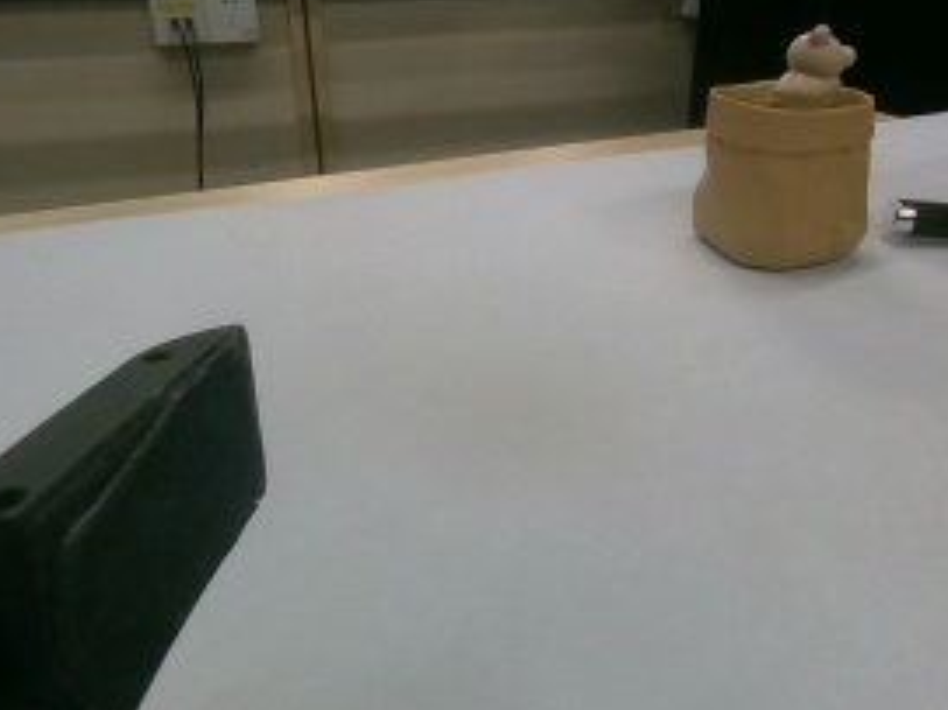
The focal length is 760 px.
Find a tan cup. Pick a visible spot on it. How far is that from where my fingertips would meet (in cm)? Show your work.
Where the fingertips would meet: pixel (608, 355), depth ~ 11.4 cm
Tan cup: pixel (781, 190), depth ~ 34.4 cm
Forward = object depth - fingertip depth = 34.4 - 11.4 = 23.0 cm
Right of the fingertips ~ 9.8 cm
Down from the fingertips ~ -6.0 cm
Distance = sqrt(forward**2 + right**2 + down**2) = sqrt(23.0**2 + 9.8**2 + (-6.0)**2) = 25.7 cm
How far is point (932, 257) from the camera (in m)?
0.39
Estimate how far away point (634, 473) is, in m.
0.23
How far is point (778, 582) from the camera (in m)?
0.20
